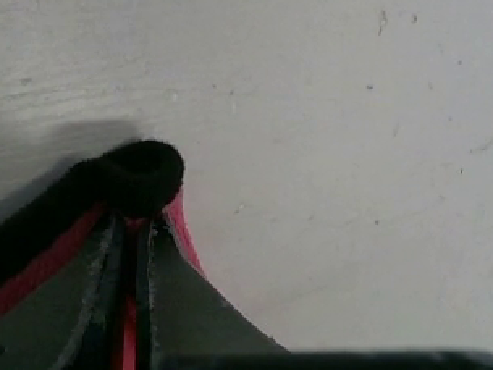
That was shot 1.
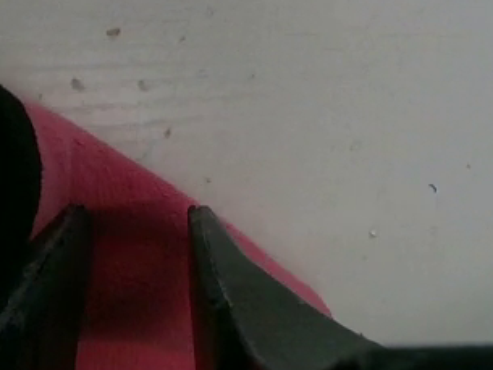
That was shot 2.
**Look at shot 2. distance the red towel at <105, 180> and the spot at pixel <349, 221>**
98 millimetres

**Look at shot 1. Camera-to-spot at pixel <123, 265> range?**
112 millimetres

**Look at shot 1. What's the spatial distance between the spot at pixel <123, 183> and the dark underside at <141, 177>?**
4 millimetres

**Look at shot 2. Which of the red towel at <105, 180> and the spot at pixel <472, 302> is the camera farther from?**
the spot at pixel <472, 302>

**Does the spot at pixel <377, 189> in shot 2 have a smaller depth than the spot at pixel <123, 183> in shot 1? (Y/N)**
N

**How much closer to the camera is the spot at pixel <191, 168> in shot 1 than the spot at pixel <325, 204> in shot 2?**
44 millimetres

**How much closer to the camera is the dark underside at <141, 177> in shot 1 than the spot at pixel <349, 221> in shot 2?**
75 millimetres

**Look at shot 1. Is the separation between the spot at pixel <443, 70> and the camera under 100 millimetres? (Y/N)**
N

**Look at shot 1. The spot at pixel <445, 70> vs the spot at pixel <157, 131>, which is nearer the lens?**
the spot at pixel <157, 131>

